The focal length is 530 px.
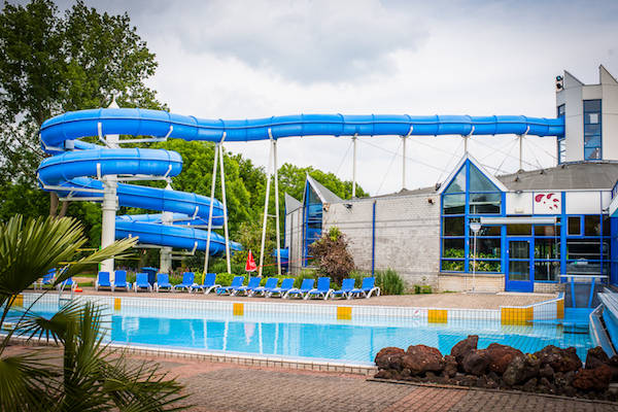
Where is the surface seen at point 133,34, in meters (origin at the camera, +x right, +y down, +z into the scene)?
(-10.72, -10.47, 32.31)

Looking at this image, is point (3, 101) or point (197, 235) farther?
point (3, 101)

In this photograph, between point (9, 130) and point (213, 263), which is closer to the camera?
point (213, 263)

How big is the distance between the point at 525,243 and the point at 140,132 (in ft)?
47.6

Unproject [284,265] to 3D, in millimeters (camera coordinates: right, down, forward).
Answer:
(-1337, 3271, 29234)

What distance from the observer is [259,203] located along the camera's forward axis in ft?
141

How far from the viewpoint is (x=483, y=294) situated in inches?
658

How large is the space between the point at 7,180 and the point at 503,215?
27.5 meters

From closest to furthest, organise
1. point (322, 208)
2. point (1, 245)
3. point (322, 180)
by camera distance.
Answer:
point (1, 245)
point (322, 208)
point (322, 180)

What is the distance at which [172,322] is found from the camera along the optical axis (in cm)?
1343

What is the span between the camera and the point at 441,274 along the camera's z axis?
19219 mm

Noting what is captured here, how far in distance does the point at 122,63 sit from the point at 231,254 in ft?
45.8

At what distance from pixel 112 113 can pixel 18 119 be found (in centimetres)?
1514

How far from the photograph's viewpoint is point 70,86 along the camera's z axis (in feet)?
93.7

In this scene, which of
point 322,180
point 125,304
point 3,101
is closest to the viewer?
point 125,304

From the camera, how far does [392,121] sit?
2338 centimetres

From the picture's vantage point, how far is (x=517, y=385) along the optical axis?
598cm

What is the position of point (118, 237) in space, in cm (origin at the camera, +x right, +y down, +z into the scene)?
(-849, 140, 2364)

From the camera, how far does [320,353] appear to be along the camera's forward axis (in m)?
9.17

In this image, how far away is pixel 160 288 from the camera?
68.1 feet

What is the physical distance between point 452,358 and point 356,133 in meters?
17.2

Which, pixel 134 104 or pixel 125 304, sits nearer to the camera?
pixel 125 304

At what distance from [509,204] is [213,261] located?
1393 centimetres
